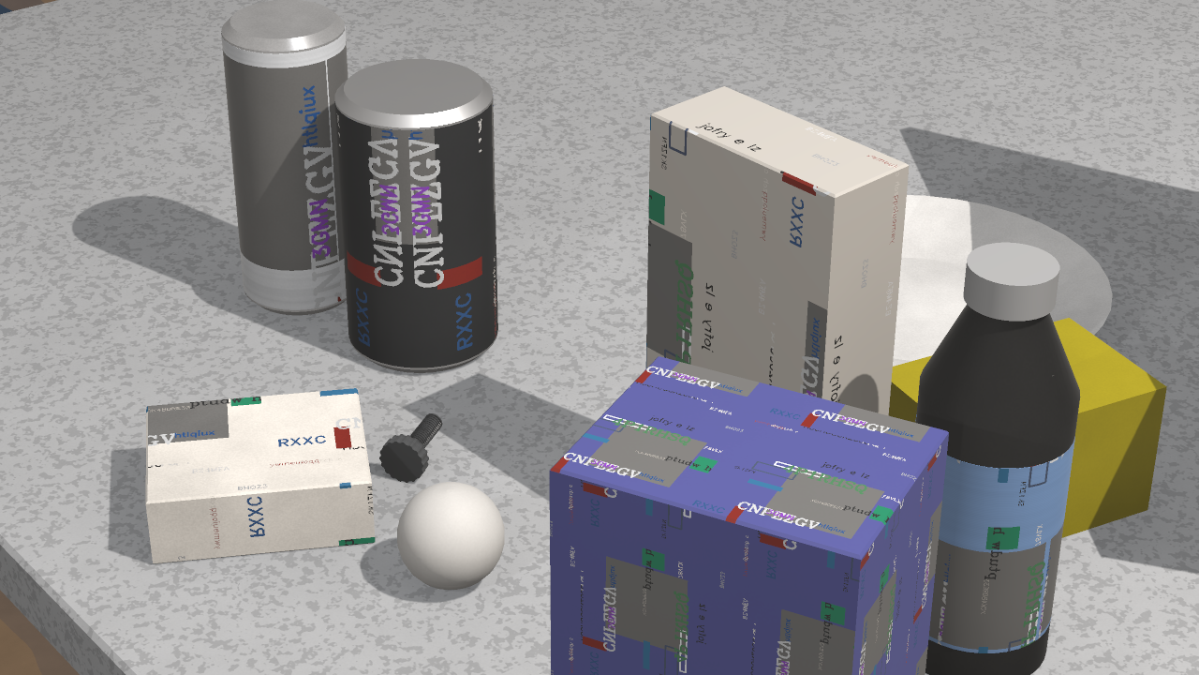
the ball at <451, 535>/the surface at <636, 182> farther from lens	the surface at <636, 182>
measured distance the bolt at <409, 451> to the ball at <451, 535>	8.4 centimetres
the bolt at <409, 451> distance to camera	87.5 centimetres
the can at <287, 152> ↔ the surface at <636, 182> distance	22.6 centimetres
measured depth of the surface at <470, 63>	125.2 centimetres
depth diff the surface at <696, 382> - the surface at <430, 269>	-29.6 centimetres
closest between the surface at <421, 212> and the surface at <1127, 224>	the surface at <421, 212>
